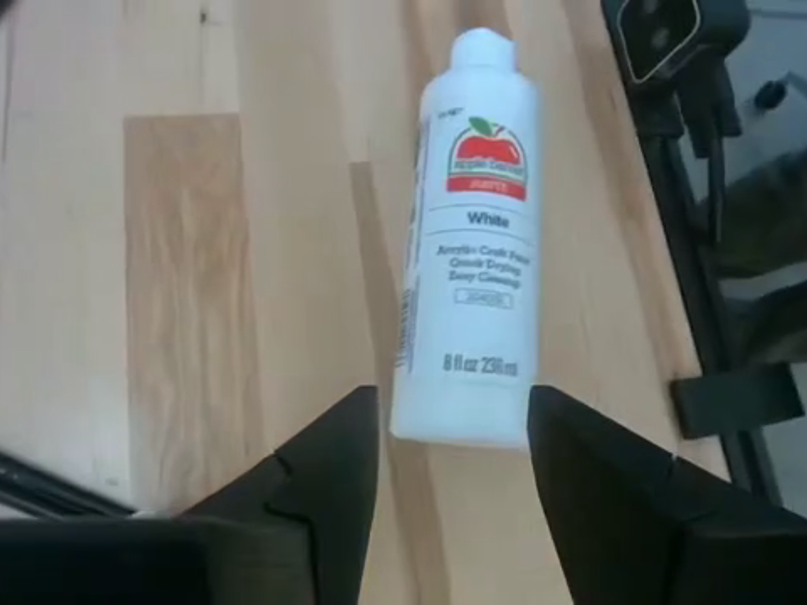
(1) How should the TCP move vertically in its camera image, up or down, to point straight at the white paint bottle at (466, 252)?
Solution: up
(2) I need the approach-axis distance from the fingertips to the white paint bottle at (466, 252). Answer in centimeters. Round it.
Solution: 8
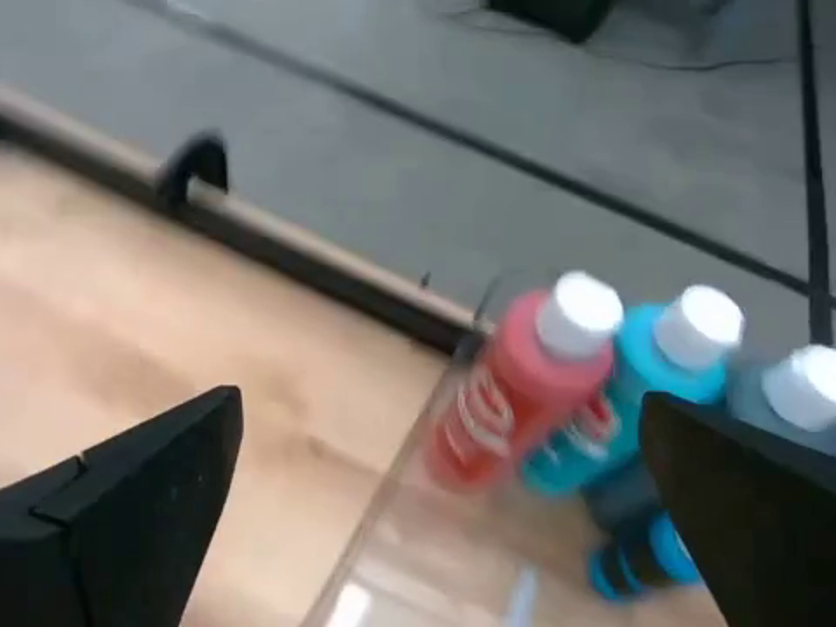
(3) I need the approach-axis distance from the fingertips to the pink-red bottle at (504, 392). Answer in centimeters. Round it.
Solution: 13
